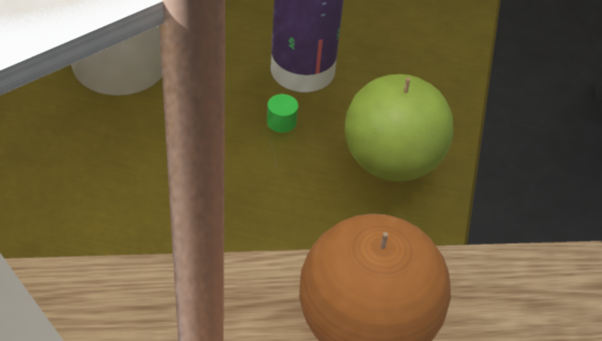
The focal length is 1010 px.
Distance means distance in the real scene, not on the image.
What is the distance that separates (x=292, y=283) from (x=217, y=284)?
0.26 m

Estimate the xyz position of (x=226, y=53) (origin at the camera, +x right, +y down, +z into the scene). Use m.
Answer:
(-0.050, -0.078, 0.672)

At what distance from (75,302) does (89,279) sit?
0.052ft

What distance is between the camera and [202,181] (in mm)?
256

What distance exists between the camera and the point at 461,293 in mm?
554

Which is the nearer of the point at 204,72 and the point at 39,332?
the point at 204,72

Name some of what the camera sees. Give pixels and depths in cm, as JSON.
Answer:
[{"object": "cap", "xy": [282, 113], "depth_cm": 61.7}]

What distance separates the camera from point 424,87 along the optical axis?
57.9 cm

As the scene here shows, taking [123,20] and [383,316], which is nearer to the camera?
[123,20]

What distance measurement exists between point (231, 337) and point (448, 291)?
11.7cm

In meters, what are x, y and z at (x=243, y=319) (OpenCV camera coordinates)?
(-0.031, 0.079, 0.535)

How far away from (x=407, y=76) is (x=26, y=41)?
402 millimetres

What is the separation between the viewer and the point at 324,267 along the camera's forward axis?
486 millimetres

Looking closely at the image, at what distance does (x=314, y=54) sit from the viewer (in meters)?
0.63

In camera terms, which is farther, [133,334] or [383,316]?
[133,334]

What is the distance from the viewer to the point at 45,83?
0.64 meters

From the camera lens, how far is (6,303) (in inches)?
20.66

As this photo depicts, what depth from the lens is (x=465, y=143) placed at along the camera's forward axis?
631 mm
